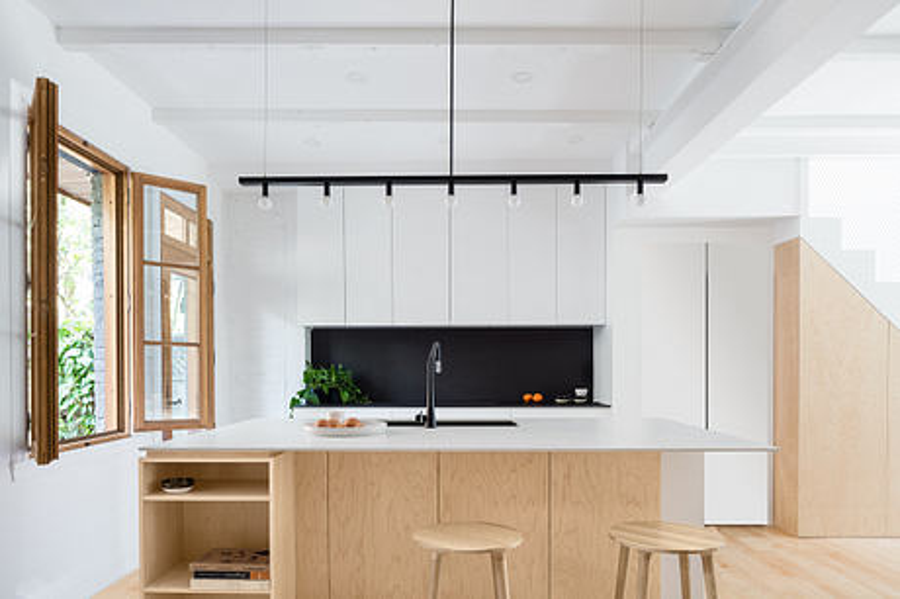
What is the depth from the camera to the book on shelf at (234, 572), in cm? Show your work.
Edges: (189, 569), (270, 571)
Physical size across the line of sight ≈ 31.8 cm
Size in the image = √((270 - 189)² + (571 - 569)²) = 81 px
Focal length ≈ 690 px
Depth = focal length · physical size / size in the image = 690 · 31.8 / 81 = 270.9 cm
